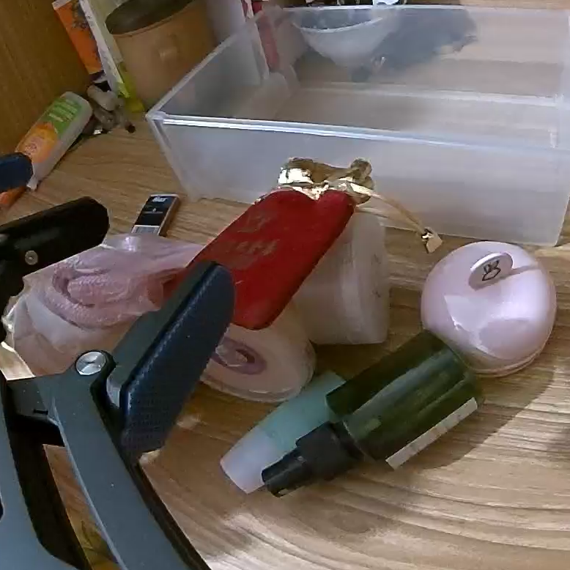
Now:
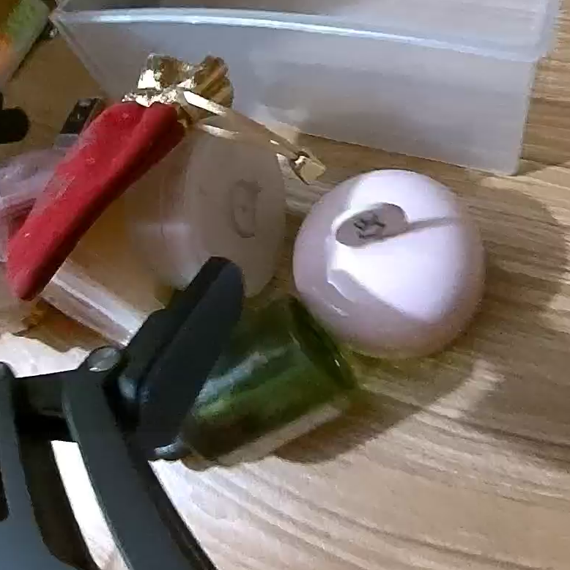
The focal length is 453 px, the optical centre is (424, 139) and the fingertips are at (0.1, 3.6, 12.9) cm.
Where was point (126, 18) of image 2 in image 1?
[220, 125]
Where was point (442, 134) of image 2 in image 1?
[497, 221]
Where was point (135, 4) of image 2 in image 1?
[218, 114]
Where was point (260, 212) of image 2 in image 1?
[381, 281]
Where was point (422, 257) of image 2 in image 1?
[522, 293]
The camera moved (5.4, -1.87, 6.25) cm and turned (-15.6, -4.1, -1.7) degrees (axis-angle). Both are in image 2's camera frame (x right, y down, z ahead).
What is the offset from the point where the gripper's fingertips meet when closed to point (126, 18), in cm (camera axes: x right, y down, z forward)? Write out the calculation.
Match in image 1: (220, 125)
Lens distortion: too large to triangulate
Depth by eye ≈ 16.3 cm
Right of the camera ≈ -13.1 cm
Down from the camera ≈ -5.3 cm
Offset = (right, down, depth) - fingertips = (-13.1, -5.3, 16.3) - (0.1, 3.6, 12.9) = (-13.2, -8.9, 3.4) cm
Between the fingers? no
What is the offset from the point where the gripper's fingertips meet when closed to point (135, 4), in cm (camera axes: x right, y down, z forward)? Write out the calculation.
Match in image 1: (218, 114)
Lens distortion: too large to triangulate
Depth by eye ≈ 23.5 cm
Right of the camera ≈ -18.2 cm
Down from the camera ≈ -8.6 cm
Offset = (right, down, depth) - fingertips = (-18.2, -8.6, 23.5) - (0.1, 3.6, 12.9) = (-18.3, -12.2, 10.6) cm
Between the fingers? no
